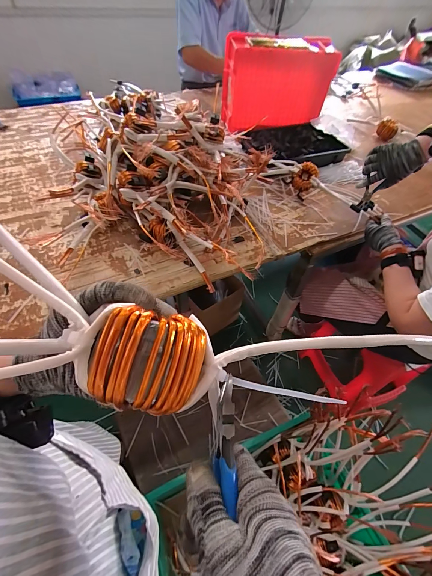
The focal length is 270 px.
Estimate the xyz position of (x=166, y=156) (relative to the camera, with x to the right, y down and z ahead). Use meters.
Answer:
(-0.129, -0.346, 0.720)

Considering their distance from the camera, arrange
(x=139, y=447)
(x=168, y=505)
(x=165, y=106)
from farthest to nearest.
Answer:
(x=165, y=106), (x=139, y=447), (x=168, y=505)

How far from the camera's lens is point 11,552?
0.479 feet

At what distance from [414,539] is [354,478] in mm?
164

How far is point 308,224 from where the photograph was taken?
829 mm

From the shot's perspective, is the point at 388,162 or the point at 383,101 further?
the point at 383,101

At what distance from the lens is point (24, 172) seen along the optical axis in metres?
0.931

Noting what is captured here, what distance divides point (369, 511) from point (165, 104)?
162.6cm

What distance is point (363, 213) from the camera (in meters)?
0.786

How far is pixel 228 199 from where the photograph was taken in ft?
2.452

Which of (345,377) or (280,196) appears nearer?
(280,196)

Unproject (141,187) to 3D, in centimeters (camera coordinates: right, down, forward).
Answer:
(-19.0, -25.4, 69.3)

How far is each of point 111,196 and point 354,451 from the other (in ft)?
2.995

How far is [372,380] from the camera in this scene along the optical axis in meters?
0.998

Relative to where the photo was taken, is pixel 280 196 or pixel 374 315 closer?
pixel 374 315

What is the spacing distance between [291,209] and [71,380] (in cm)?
82.1

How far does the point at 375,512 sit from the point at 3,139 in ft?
5.700

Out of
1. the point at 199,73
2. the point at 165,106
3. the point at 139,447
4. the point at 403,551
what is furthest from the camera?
the point at 199,73

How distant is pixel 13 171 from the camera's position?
3.087 ft

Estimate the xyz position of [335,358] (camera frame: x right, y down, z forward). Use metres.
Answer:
(0.606, 0.359, 1.367)

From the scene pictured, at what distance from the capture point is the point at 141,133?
2.367 feet

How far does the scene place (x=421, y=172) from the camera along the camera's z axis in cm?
102.5

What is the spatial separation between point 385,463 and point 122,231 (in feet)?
4.411
